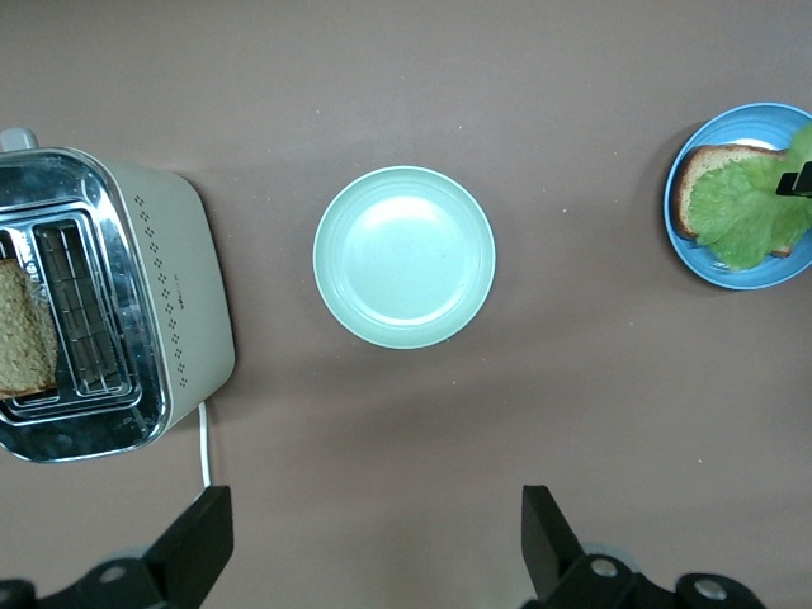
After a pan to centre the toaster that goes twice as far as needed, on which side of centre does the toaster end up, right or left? right
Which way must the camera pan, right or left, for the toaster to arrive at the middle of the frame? left
